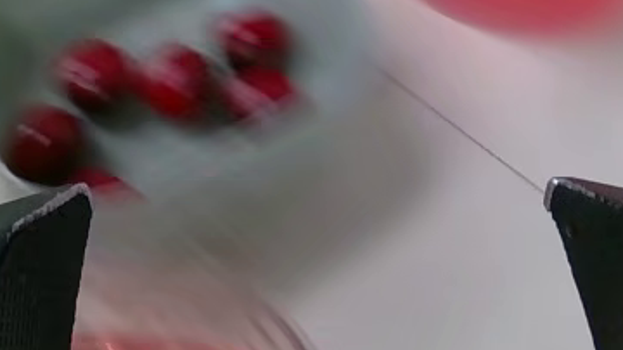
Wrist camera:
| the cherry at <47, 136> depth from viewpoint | 0.259 m. |
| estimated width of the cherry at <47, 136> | 0.025 m. |
